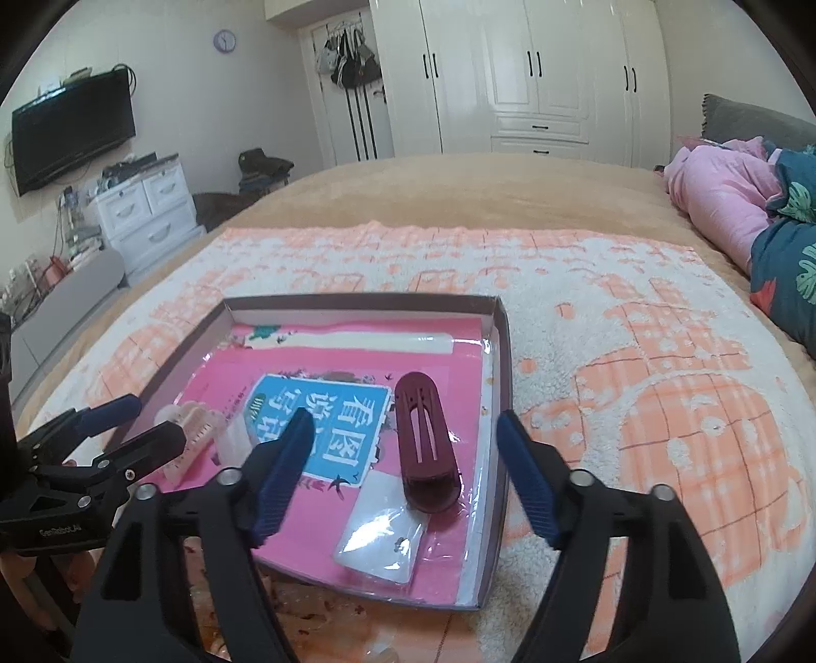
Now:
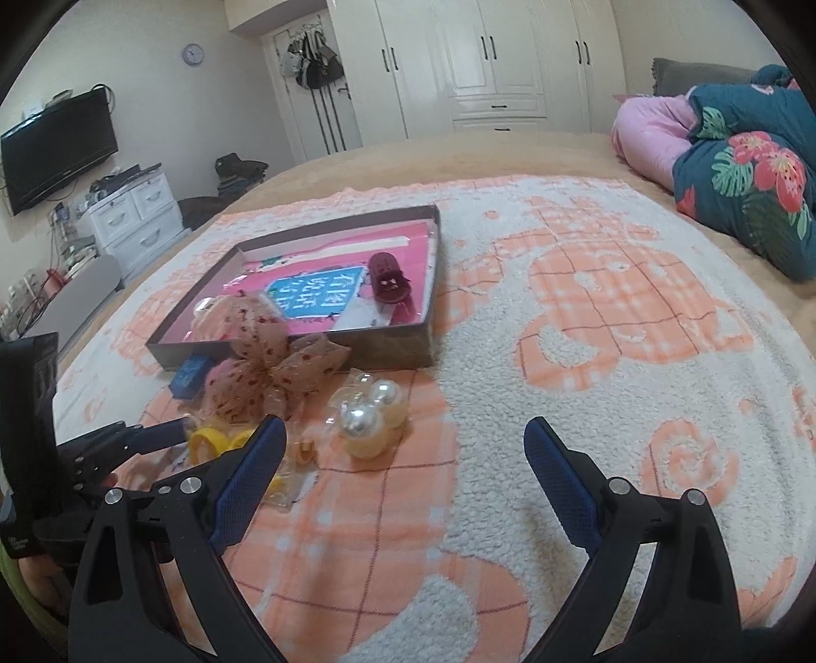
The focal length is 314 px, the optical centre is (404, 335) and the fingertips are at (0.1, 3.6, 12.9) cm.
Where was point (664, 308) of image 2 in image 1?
[748, 498]
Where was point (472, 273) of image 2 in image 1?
[545, 436]
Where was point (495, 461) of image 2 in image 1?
out of view
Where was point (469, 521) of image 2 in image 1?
out of view
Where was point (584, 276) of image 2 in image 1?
[678, 447]
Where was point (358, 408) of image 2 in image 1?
out of view
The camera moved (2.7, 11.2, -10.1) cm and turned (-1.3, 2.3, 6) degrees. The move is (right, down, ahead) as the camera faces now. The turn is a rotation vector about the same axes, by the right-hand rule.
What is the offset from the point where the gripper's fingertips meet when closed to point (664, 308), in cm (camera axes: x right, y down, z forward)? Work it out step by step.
Match in image 1: (748, 498)
Lens distortion: too large to triangulate
Estimated depth: about 20.0 cm
Right of the camera: about 22.4 cm
Down from the camera: about -2.3 cm
From the fingertips = (right, down, depth) - fingertips = (22.4, -2.3, 20.0) - (0.1, 3.6, 12.9) = (22.3, -5.9, 7.1) cm
Would closing now pinch that exact spot? no
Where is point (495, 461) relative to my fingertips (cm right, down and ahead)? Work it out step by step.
Match in image 1: out of view, so can't triangulate
Estimated depth: about 14.7 cm
Right of the camera: about 4.6 cm
Down from the camera: about 6.5 cm
From the fingertips = (right, down, depth) - fingertips = (4.6, 6.5, 14.7) - (0.1, 3.6, 12.9) = (4.5, 2.9, 1.8) cm
Would closing now pinch that exact spot? no
